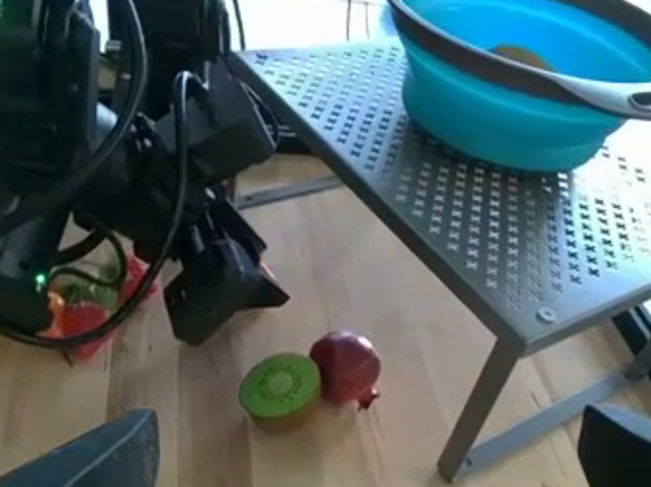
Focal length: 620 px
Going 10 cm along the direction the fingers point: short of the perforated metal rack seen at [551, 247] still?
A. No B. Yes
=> B.
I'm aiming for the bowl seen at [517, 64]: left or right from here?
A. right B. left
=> A.
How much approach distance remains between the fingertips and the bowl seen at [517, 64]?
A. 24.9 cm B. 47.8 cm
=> A.
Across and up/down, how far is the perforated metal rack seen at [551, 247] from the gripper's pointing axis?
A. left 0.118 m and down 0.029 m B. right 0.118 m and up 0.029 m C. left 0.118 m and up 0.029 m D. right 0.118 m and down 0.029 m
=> D.
